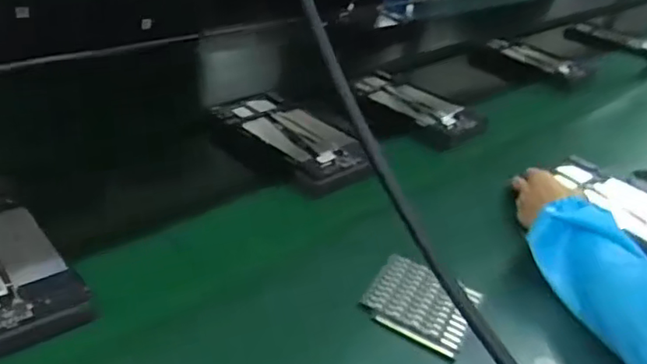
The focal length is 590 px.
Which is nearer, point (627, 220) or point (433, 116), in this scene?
point (627, 220)

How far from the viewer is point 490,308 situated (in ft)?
2.410

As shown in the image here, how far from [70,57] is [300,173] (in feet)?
2.049

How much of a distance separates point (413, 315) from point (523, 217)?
278mm

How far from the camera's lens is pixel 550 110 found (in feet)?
4.744

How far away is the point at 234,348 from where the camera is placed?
529mm

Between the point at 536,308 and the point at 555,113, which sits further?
the point at 555,113

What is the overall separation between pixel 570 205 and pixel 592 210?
0.023m

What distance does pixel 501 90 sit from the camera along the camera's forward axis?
58.73 inches

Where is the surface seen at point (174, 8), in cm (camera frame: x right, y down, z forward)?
(-31.5, -36.4, 119.7)

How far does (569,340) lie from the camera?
661mm

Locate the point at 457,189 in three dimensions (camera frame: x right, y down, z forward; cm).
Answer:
(21.6, 1.1, 100.0)

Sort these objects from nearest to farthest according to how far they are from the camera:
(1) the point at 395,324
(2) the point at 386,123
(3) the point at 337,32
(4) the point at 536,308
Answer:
(1) the point at 395,324
(4) the point at 536,308
(2) the point at 386,123
(3) the point at 337,32

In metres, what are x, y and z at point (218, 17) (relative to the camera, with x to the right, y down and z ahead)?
(-0.314, -0.488, 1.709)

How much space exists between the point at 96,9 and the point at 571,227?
90.6 cm

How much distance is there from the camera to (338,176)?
818mm

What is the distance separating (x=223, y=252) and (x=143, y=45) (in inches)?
28.20

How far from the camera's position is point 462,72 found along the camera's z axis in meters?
1.536

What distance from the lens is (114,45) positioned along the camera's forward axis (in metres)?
1.172

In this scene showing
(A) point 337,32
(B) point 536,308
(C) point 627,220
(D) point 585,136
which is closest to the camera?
(B) point 536,308

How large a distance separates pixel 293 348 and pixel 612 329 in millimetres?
335

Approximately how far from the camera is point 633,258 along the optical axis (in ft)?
2.200
